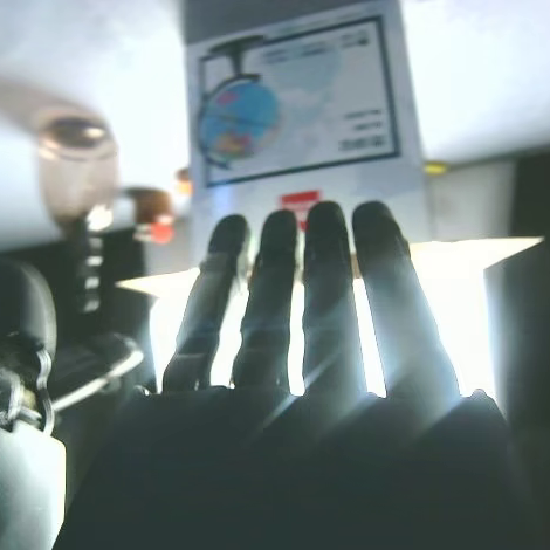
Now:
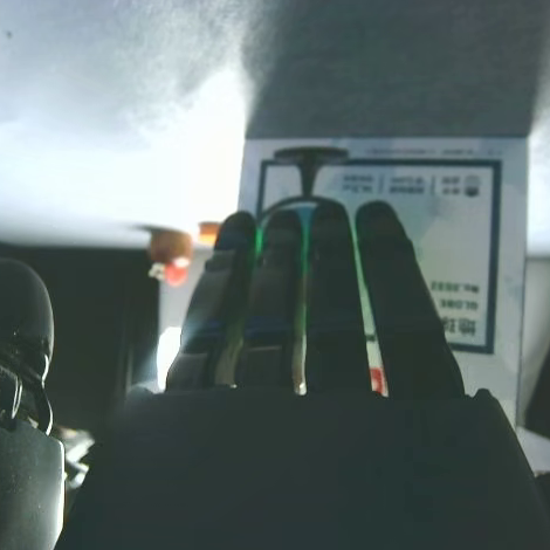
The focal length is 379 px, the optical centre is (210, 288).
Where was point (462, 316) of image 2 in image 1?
[371, 134]
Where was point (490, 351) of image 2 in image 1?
[399, 155]
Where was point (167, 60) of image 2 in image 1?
out of view
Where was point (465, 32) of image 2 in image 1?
out of view
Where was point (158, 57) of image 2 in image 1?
out of view
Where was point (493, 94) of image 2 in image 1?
out of view
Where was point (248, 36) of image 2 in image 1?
out of view
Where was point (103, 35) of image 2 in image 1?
out of view
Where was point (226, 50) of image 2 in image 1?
out of view
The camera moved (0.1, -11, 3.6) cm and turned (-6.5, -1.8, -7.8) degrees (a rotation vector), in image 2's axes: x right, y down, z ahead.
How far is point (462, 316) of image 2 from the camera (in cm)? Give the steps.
Match in image 1: (371, 134)
Lens distortion: small
Without the rotation = (371, 134) rotated by (6.5, 1.8, 7.8) degrees = (418, 105)
Shift in y = 105 - 316 = -211 px
Pixels from centre = 105 - 288 = -183 px
Depth = (focal length × move down - pixels from centre × move ahead) / shift = (379 × (-11) - (-183) × 3.6) / (-211) = (-4169 - (-658.8)) / (-211) = -3510.2 / (-211) = 16.6 cm
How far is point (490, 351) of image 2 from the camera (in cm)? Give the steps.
Match in image 1: (399, 155)
Lens distortion: small
Without the rotation = (399, 155) rotated by (6.5, 1.8, 7.8) degrees = (443, 132)
Shift in y = 132 - 351 = -219 px
Pixels from centre = 132 - 288 = -156 px
Depth = (focal length × move down - pixels from centre × move ahead) / shift = (379 × (-11) - (-156) × 3.6) / (-219) = (-4169 - (-561.6)) / (-219) = -3607.4 / (-219) = 16.5 cm
